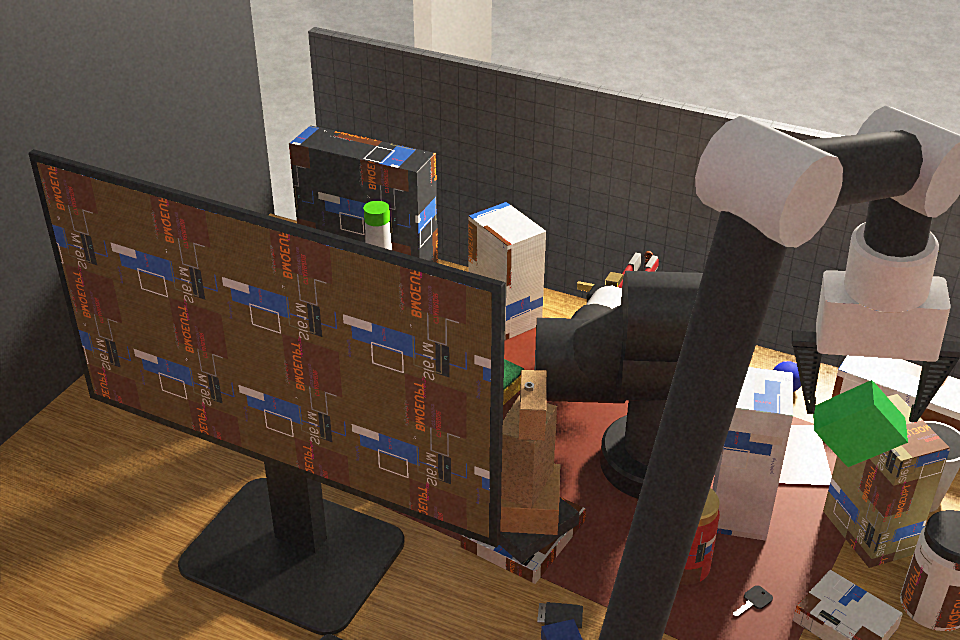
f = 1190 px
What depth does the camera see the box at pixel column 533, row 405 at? 4.1 ft or so.
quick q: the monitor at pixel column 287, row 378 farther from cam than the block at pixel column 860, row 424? Yes
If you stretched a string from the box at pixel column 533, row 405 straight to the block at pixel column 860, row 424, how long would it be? ~1.1 ft
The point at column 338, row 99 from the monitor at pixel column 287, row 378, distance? Just about 3.0 ft.
